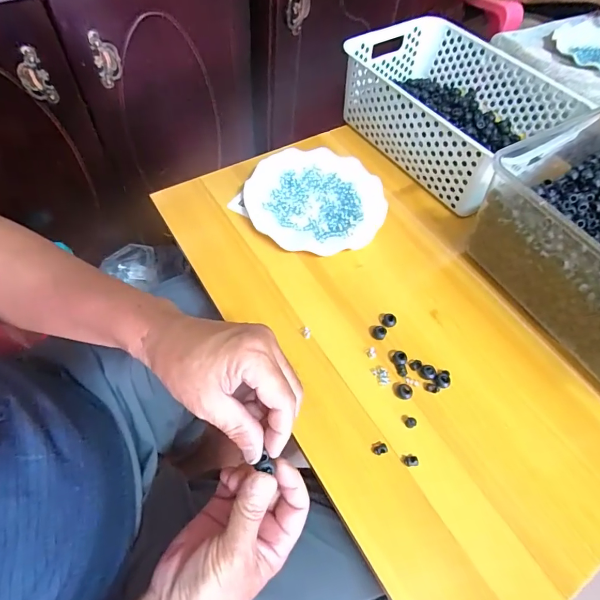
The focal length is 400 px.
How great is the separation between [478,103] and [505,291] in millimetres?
332

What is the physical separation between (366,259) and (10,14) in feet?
1.957

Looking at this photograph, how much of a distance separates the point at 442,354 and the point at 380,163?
1.024 feet

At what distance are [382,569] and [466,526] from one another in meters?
0.081

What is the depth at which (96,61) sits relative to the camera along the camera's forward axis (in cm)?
62.8

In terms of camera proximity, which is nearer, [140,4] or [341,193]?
[341,193]

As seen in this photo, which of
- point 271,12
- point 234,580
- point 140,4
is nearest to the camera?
point 234,580

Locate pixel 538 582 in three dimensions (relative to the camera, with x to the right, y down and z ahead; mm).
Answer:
(192, 227, 332)

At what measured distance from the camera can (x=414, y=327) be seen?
1.519 feet

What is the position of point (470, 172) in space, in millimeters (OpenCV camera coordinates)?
(210, -159, 494)

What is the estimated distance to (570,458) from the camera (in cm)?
39.7

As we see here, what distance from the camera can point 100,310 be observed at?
0.970ft

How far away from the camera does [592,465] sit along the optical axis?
0.393 m

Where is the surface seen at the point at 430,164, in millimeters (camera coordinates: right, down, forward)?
(177, -185, 539)

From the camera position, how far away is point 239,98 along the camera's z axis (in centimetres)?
86.8

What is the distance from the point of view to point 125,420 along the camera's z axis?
0.449m

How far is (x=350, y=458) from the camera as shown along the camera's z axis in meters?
0.383

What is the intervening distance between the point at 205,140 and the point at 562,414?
2.853 ft

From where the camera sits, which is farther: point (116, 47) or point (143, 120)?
point (143, 120)

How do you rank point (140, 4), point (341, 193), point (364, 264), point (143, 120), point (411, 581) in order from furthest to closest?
1. point (143, 120)
2. point (140, 4)
3. point (341, 193)
4. point (364, 264)
5. point (411, 581)

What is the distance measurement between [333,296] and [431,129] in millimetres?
250

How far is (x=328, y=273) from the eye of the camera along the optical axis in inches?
19.08

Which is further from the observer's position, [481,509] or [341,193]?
[341,193]
